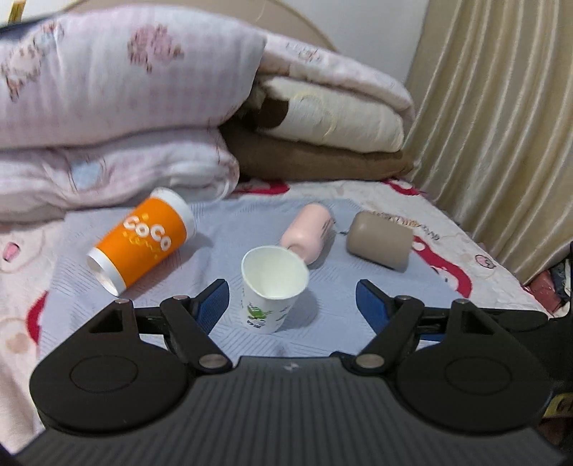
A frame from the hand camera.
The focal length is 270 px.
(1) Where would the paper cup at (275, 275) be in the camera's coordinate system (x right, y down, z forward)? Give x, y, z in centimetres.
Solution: (-1.6, 5.8, 28.0)
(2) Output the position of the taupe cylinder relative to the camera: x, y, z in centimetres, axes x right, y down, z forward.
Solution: (15.0, 3.3, 41.4)
